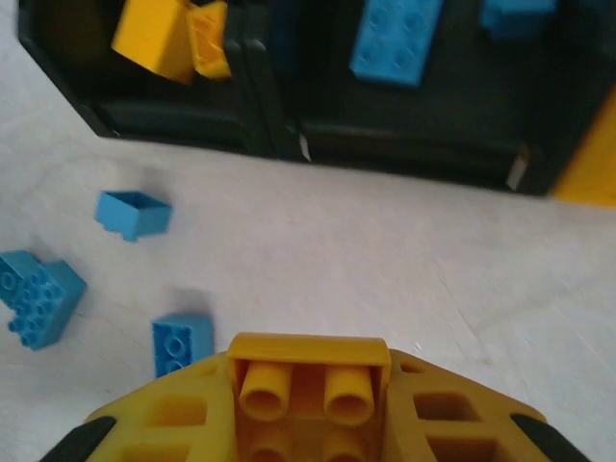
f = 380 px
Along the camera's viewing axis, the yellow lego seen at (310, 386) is 0.08 m out.
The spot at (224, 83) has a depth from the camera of 0.23 m.
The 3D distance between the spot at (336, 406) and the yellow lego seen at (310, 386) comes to 0.01 m.
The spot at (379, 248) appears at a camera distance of 0.21 m.
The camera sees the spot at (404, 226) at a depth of 0.20 m.
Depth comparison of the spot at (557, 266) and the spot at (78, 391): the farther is the spot at (78, 391).
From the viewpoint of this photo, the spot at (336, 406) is 0.07 m away.
